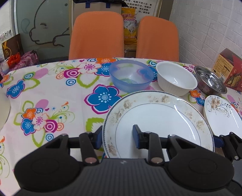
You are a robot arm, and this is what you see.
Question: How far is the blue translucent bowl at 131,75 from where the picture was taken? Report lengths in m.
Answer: about 0.290 metres

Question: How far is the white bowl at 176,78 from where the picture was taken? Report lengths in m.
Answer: about 0.300 metres

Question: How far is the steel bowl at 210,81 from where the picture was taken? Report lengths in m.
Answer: about 0.314 metres

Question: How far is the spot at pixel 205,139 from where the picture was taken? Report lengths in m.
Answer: about 0.137 metres

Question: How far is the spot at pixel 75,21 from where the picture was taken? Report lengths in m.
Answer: about 0.560 metres

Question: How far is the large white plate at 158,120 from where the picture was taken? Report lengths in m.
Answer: about 0.181 metres

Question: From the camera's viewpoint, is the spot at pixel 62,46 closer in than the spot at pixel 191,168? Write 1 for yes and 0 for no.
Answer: 0

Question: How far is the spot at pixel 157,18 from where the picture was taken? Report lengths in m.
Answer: about 0.653 metres

